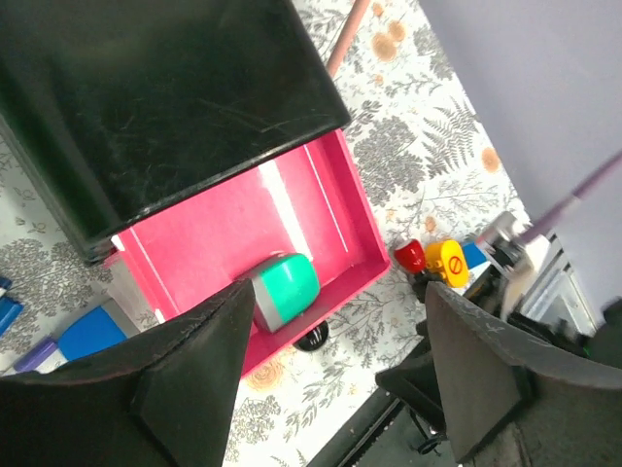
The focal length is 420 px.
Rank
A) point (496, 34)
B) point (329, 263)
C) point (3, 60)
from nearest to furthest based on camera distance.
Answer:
point (3, 60), point (329, 263), point (496, 34)

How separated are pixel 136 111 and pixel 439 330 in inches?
7.55

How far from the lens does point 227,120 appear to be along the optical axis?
24.9cm

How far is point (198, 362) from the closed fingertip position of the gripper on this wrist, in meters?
0.063

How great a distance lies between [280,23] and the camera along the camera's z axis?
0.277m

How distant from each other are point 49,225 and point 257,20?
0.797 ft

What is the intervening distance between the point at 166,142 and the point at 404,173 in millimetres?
378

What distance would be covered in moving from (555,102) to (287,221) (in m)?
0.472

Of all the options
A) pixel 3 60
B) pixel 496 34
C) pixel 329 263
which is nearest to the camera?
pixel 3 60

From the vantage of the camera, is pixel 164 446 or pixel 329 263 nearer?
pixel 164 446

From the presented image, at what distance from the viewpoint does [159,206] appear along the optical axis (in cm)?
22.6

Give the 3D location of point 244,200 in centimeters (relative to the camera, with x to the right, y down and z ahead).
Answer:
(-4.7, -2.3, 30.4)

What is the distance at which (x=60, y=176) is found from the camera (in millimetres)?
221

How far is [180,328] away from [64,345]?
29.6 centimetres

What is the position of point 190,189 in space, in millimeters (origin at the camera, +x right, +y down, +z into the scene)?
(-65, -24, 233)

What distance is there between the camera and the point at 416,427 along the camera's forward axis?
0.495 m

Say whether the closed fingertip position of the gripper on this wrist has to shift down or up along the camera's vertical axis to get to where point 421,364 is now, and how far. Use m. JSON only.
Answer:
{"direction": "down", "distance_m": 0.085}

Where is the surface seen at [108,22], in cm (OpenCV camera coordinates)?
(-10.6, -11.1, 22.9)

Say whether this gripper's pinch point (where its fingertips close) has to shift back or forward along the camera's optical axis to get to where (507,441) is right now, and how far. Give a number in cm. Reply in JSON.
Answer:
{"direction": "back", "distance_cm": 7.6}

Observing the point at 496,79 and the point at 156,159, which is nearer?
the point at 156,159

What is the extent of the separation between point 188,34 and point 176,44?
10mm

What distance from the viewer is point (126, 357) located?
3.23 inches

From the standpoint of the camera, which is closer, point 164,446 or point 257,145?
point 164,446

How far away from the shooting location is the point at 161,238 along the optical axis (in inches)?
10.68

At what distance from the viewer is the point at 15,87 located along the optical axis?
213 mm

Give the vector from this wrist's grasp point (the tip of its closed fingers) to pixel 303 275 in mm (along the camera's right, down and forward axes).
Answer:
(-15, 11, 160)

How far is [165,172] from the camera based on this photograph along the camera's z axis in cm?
23.0
